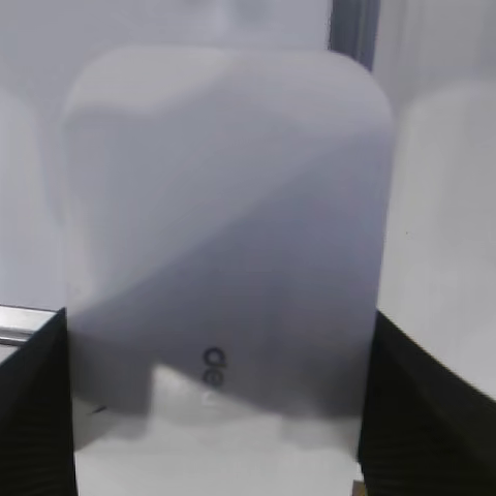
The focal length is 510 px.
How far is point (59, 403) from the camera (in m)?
0.097
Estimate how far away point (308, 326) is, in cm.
9.8
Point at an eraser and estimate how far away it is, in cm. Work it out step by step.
Pixel: (226, 228)
Endpoints: (69, 270), (379, 270)
Span in the image = 379 − 69 = 310 px
True span ≈ 5.9 cm
Distance = focal length × true span / span in the image = 510 × 5.9 / 310 = 9.7 cm
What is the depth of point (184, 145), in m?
0.091
